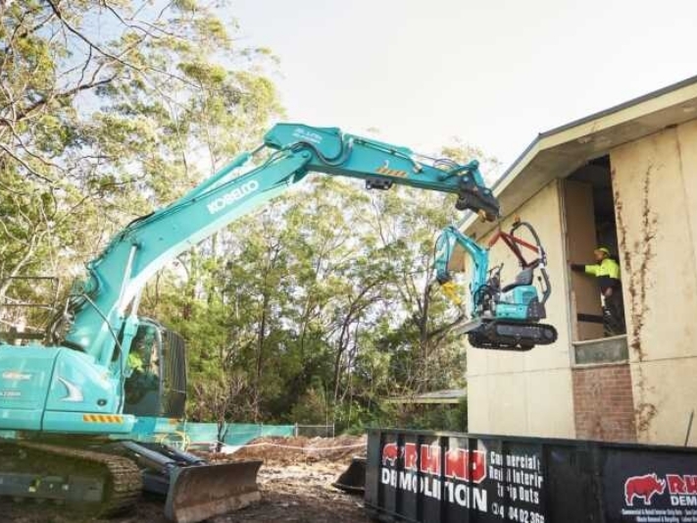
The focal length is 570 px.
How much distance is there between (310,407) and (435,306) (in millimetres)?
9171

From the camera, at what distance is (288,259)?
32665mm

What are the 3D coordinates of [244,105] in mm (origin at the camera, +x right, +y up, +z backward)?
(-4895, 7342, -26825)

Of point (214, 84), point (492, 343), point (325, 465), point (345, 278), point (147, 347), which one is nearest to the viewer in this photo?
point (492, 343)

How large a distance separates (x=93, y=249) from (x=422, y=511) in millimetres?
13717

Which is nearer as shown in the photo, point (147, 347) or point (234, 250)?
point (147, 347)

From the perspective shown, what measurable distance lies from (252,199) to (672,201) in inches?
224

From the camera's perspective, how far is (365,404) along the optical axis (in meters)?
32.3

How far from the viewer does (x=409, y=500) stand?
6822mm

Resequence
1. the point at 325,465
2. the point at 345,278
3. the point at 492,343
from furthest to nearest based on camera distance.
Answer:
the point at 345,278
the point at 325,465
the point at 492,343

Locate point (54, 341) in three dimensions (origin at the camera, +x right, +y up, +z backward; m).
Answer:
(-3.87, -1.06, -7.50)

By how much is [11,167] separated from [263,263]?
1895cm

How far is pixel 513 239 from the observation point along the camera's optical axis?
7.67 m

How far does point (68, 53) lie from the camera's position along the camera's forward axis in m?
13.6

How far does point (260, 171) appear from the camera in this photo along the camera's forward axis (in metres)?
8.17

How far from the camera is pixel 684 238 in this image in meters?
7.29

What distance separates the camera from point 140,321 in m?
8.48

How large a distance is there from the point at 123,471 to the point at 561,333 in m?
6.74

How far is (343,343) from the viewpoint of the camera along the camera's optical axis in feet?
110

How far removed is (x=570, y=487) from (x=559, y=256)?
566cm

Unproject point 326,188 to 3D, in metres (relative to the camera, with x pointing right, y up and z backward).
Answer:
(-1.25, 4.22, -33.10)

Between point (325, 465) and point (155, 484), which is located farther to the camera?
point (325, 465)

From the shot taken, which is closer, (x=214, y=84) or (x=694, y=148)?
(x=694, y=148)
